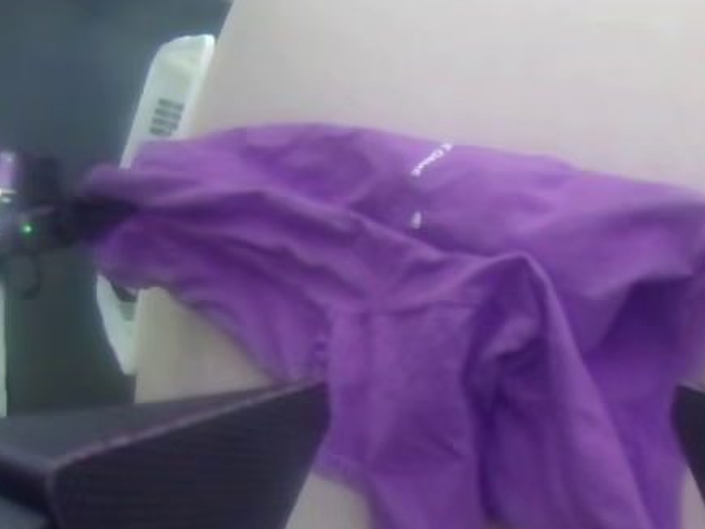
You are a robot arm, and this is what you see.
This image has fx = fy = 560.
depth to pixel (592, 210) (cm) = 24
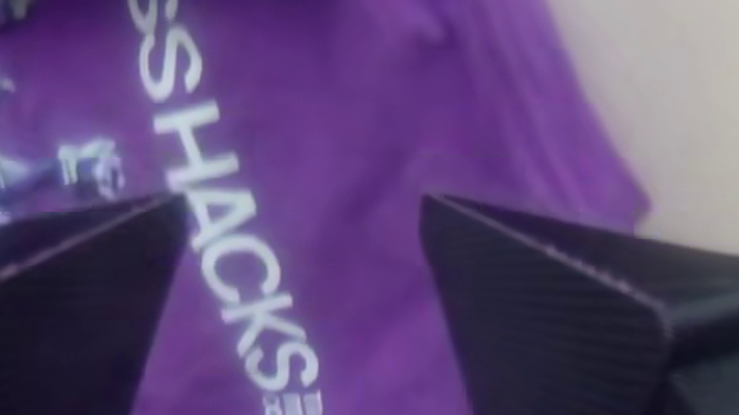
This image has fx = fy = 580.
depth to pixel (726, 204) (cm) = 18
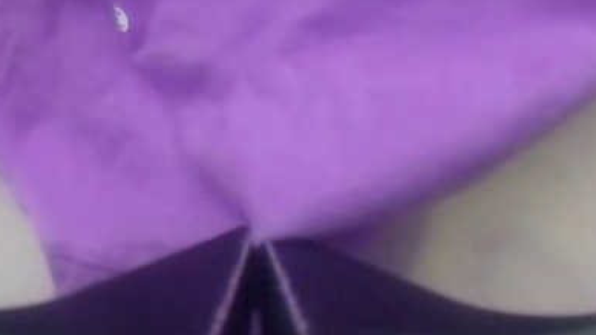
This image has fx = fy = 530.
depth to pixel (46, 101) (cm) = 20
